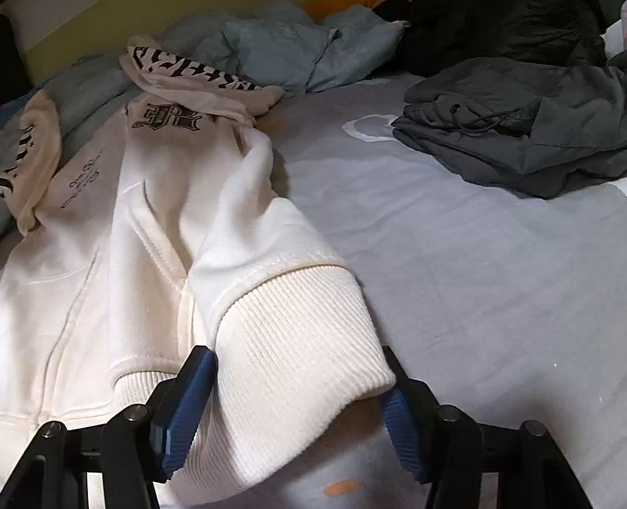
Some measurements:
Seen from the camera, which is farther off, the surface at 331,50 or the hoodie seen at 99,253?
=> the surface at 331,50
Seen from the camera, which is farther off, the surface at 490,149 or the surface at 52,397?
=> the surface at 490,149
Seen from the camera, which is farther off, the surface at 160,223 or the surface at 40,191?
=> the surface at 40,191
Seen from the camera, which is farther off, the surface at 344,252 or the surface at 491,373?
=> the surface at 344,252
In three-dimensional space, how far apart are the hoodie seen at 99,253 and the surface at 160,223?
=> 14.6 cm
